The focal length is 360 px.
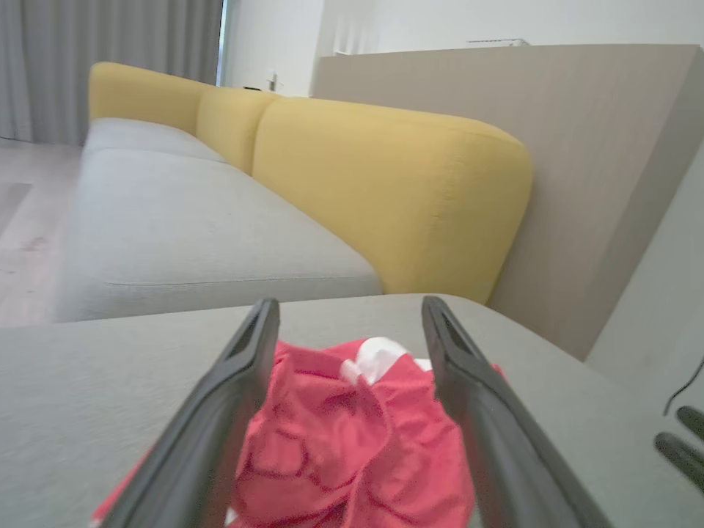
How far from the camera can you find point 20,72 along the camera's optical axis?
8.138 ft

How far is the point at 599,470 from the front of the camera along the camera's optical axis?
1.000ft

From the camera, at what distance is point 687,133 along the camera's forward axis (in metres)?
0.72

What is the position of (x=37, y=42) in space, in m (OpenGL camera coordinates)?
(-2.287, 1.617, -2.525)

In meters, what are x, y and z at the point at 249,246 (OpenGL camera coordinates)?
(-0.188, 0.033, -0.660)

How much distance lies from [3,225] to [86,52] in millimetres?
2169

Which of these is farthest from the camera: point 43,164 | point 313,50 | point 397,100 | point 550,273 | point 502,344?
point 43,164

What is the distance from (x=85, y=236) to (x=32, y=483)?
1.727ft

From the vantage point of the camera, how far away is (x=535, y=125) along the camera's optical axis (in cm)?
87.0

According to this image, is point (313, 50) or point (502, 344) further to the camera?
point (313, 50)

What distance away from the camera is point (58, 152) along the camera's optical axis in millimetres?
2547

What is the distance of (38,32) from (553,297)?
11.998 ft

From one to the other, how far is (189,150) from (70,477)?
165.3cm

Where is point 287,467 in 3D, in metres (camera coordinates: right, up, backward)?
(-0.034, -0.107, -0.182)

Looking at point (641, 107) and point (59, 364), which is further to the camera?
point (641, 107)

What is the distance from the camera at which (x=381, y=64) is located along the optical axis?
4.487 ft

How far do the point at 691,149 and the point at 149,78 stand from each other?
273.6 cm

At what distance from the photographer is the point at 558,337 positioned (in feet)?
2.71

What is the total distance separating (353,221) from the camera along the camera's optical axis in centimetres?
93.2

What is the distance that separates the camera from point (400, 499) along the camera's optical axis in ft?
0.68

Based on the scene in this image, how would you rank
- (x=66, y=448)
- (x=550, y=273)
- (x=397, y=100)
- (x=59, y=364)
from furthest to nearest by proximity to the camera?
1. (x=397, y=100)
2. (x=550, y=273)
3. (x=59, y=364)
4. (x=66, y=448)

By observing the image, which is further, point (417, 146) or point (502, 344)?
point (417, 146)

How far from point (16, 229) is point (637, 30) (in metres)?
2.08
